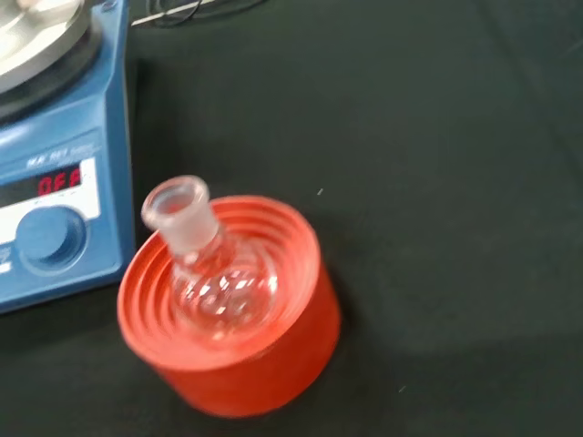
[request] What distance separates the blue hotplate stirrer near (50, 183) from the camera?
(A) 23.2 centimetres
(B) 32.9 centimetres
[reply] B
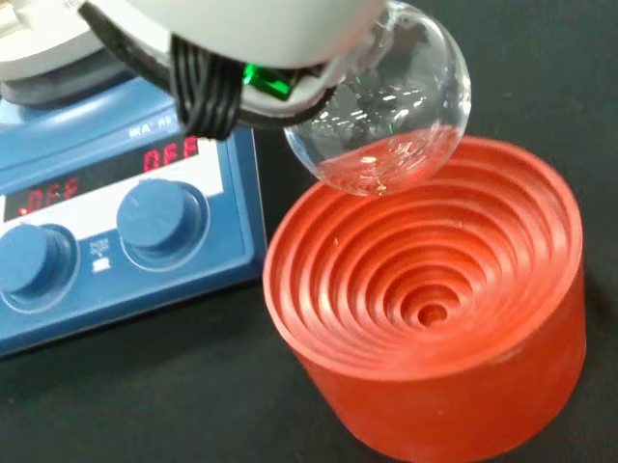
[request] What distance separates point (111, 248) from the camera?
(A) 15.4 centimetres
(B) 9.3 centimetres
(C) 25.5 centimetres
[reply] C
